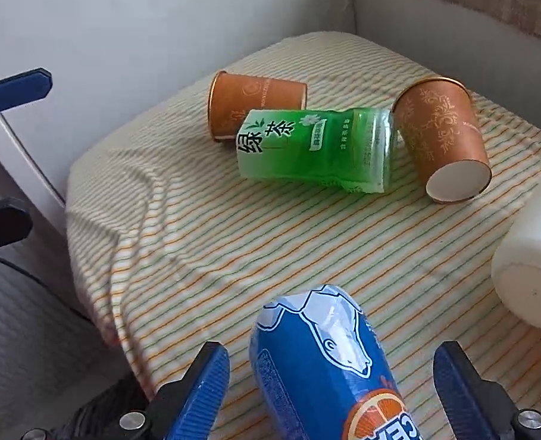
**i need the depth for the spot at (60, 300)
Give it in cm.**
76.0 centimetres

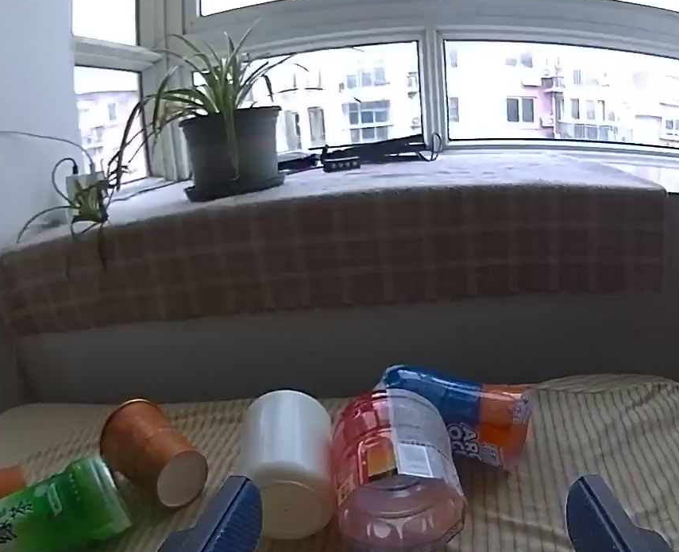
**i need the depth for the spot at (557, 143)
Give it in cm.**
119.0 centimetres

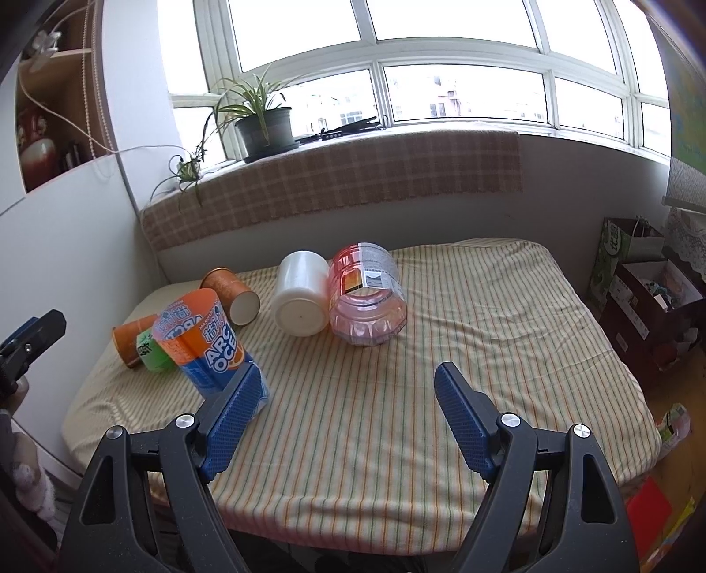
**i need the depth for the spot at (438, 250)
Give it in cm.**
42.1 centimetres

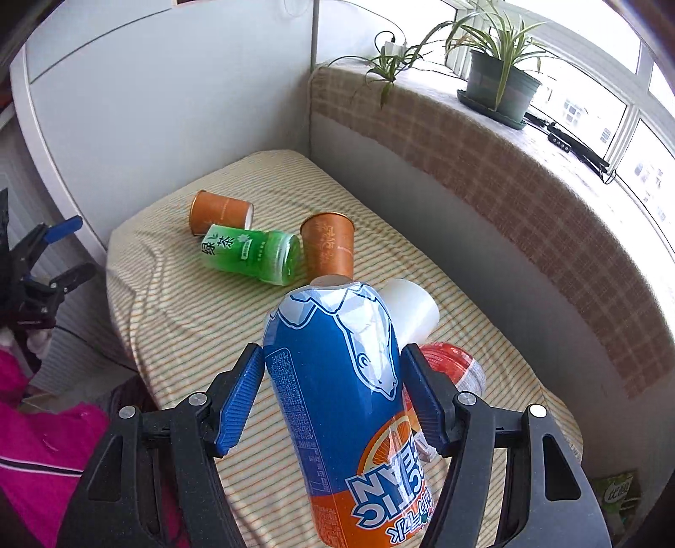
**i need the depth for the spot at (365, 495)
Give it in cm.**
7.5 centimetres

